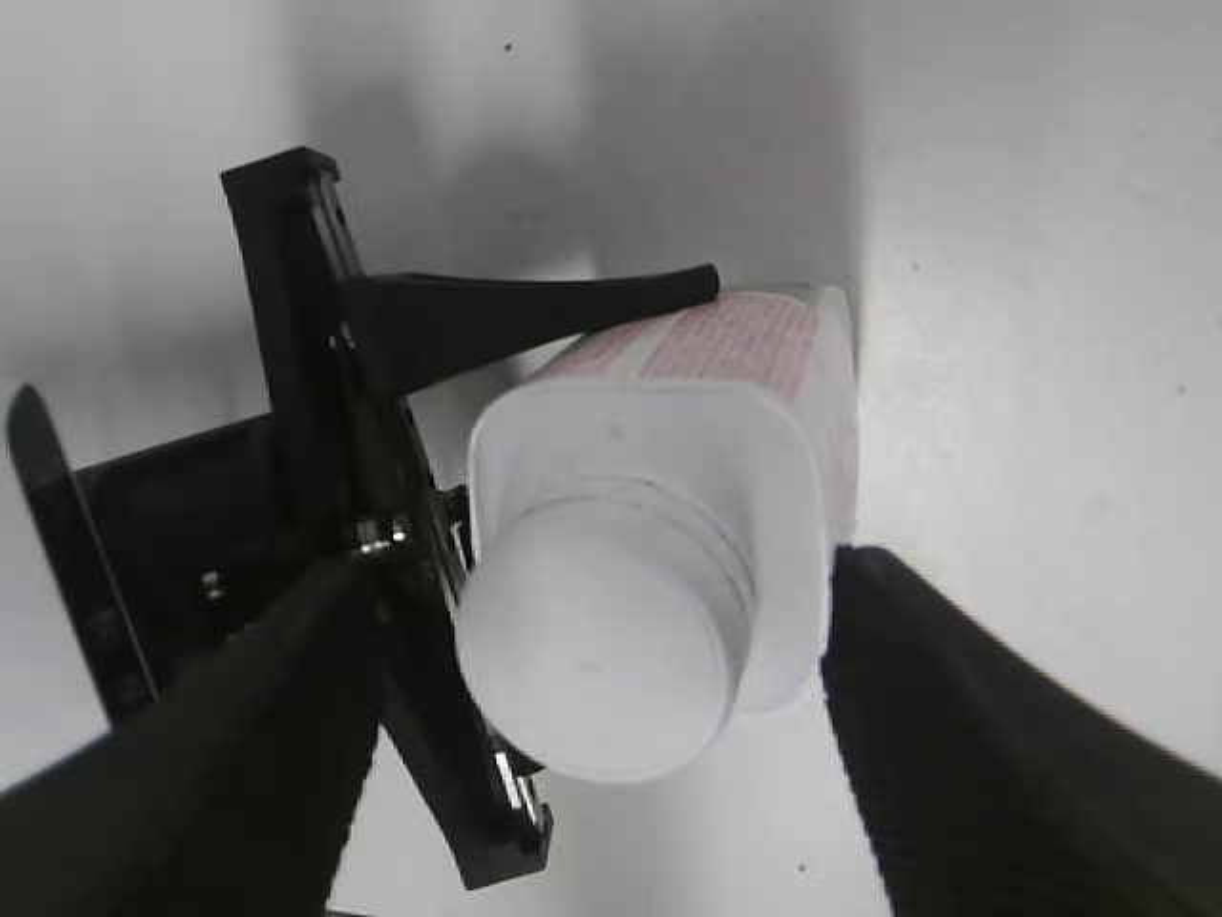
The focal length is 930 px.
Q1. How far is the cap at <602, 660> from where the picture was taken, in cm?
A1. 11.4 cm

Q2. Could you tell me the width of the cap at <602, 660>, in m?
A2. 0.036 m

